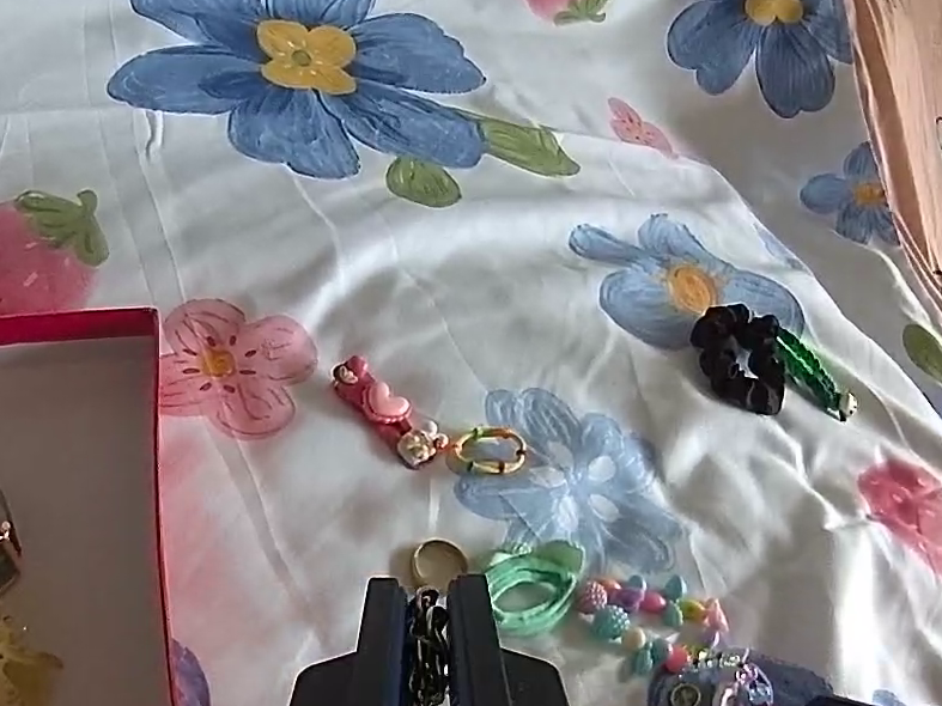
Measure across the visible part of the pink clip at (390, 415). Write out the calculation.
Physical span ≈ 5.9 cm
Edges: (340, 363), (432, 457)
Apparent span = √((432 − 340)² + (457 − 363)²) = 132 px
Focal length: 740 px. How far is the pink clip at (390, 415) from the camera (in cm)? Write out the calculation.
Distance from the camera = focal length × physical span / apparent span = 740 × 5.9 / 132 = 33.1 cm
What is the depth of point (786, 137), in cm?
67.9
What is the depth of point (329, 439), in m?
0.311
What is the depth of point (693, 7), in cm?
65.7
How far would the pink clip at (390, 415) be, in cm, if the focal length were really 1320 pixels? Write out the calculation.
Distance from the camera = focal length × physical span / apparent span = 1320 × 5.9 / 132 = 59.0 cm
